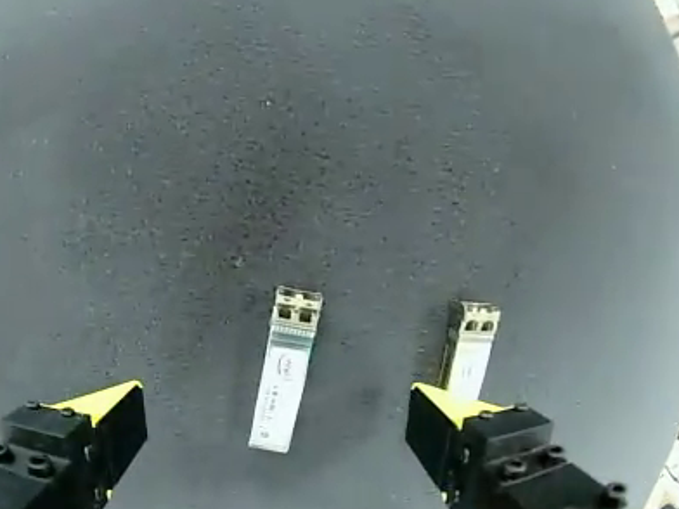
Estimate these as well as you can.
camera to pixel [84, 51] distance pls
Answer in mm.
Its depth is about 102 millimetres.

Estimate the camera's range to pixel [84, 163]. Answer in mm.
Roughly 105 millimetres from the viewpoint.

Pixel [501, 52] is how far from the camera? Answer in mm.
About 120 millimetres from the camera.

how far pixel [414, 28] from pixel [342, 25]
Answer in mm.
About 28 millimetres, straight-line.

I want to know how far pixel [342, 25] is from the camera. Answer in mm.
Roughly 113 millimetres from the viewpoint.

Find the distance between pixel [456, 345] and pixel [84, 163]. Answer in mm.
Estimated: 145 millimetres.

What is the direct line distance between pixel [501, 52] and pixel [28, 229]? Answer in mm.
Around 201 millimetres.

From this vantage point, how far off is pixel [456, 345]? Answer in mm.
115 millimetres from the camera.

